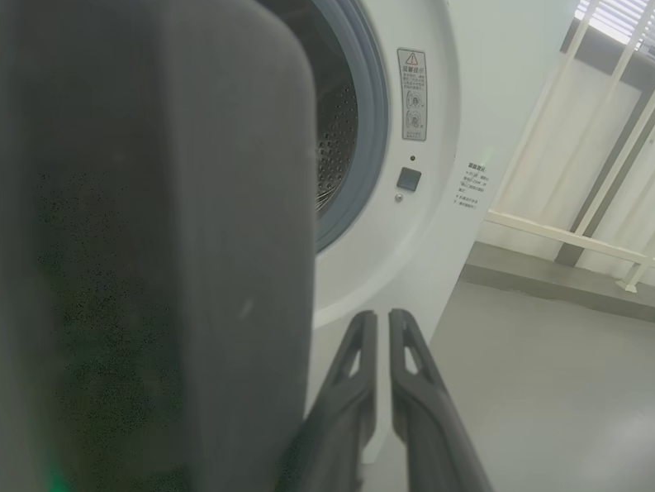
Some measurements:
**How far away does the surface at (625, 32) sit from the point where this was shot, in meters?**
~1.177 meters

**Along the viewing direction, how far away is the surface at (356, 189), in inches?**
~17.1 inches

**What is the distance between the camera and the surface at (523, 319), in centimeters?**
~124.5 centimeters

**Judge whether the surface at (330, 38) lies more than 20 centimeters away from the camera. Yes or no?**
yes

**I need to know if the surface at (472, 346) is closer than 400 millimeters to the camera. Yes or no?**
no

